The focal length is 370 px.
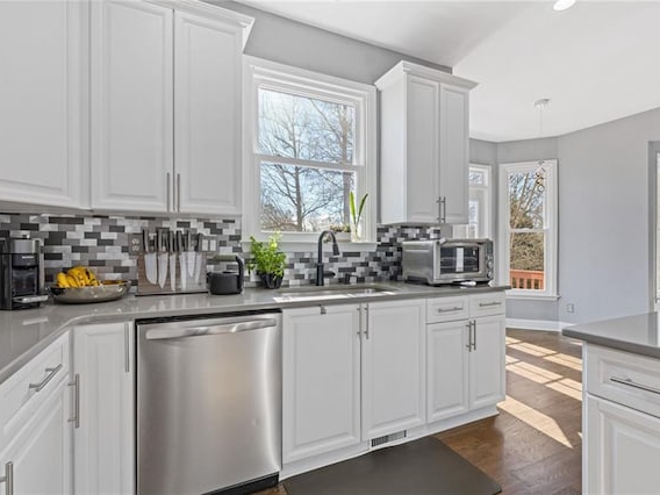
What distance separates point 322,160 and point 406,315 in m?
1.37

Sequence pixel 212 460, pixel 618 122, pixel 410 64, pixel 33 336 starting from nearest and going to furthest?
1. pixel 33 336
2. pixel 212 460
3. pixel 410 64
4. pixel 618 122

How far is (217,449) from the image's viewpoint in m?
1.76

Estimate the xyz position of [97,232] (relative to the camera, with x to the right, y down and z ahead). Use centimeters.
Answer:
(-133, -8, 212)

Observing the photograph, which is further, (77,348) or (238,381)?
(238,381)

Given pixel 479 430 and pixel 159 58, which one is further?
pixel 479 430

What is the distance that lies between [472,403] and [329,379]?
3.80 feet

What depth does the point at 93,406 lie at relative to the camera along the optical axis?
4.97 feet

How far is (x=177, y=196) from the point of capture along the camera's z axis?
202cm

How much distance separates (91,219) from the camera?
211 cm

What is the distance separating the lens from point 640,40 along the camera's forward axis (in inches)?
126

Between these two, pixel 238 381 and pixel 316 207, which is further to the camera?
pixel 316 207

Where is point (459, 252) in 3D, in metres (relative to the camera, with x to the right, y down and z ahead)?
(0.95, 0.04, 2.71)

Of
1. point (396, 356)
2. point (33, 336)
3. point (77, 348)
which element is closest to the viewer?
point (33, 336)

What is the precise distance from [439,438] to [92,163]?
257 centimetres

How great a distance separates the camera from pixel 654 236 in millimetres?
4560

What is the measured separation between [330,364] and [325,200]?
1351 mm

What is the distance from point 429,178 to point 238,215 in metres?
1.54

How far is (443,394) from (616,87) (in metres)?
3.89

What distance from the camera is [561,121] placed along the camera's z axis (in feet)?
15.8

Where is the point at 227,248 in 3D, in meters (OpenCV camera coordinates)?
(-0.69, 0.00, 2.46)

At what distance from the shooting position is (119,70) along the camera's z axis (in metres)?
1.88

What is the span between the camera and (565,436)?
7.87 feet
